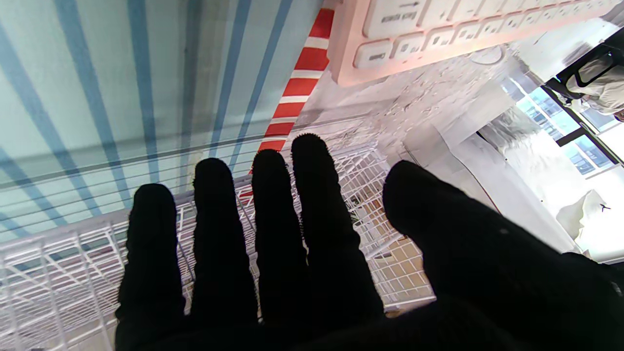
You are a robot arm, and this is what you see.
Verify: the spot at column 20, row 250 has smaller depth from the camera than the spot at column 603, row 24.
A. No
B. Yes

B.

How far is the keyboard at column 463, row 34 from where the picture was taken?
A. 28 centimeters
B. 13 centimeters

B.

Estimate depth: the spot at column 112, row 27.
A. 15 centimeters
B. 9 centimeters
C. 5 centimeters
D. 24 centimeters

B.

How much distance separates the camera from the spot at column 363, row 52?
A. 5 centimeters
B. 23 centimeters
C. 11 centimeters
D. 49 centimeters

C.

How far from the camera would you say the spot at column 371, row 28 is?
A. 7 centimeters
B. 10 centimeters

B.

